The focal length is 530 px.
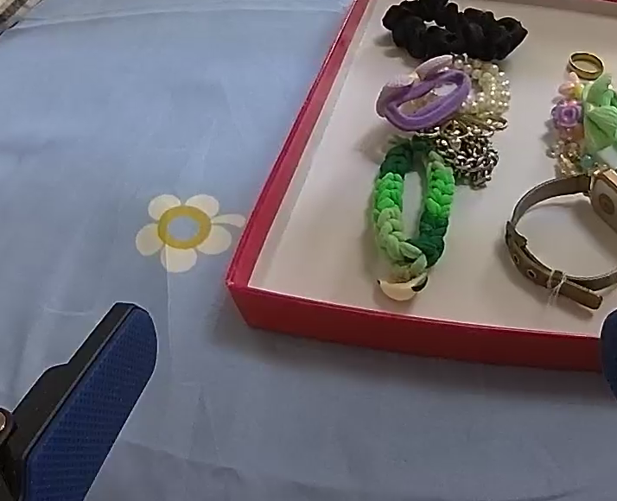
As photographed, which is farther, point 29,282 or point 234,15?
point 234,15

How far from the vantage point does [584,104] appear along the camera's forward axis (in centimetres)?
23.3

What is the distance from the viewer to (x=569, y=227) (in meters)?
0.22

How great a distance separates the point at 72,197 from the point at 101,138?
0.05 metres

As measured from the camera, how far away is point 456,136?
0.777ft

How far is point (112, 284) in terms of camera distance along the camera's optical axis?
0.754 feet

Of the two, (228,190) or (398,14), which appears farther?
(398,14)

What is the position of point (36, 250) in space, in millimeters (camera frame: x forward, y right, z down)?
(247, -138, 5)

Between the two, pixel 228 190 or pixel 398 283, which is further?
pixel 228 190

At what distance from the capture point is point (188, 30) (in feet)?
1.16

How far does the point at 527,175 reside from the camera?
23.9 cm

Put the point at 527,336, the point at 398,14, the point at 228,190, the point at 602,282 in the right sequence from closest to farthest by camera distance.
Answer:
the point at 527,336
the point at 602,282
the point at 228,190
the point at 398,14

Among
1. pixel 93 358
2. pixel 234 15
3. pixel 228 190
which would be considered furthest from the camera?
pixel 234 15

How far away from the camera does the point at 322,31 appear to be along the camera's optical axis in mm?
330

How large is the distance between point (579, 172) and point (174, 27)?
292 millimetres

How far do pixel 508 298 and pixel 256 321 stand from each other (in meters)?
0.10

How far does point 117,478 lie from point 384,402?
105 millimetres

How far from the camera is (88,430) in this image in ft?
0.29

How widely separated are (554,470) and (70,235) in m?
0.23

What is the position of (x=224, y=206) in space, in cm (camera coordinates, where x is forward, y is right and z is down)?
(24.9, -4.0, -2.0)

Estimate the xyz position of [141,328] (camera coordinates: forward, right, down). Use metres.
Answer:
(0.113, -0.037, 0.018)

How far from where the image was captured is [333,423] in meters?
0.18

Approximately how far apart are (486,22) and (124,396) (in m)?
0.29
